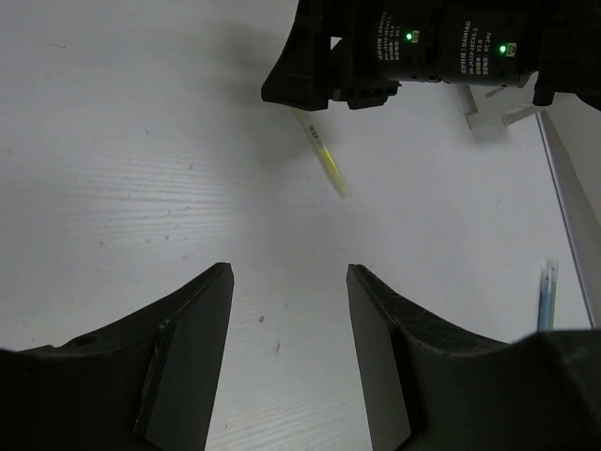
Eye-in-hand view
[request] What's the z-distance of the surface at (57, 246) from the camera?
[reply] I'd say 23.6 cm.
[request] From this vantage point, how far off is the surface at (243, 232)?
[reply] Maybe 30.6 cm.
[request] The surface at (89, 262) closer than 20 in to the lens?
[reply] Yes
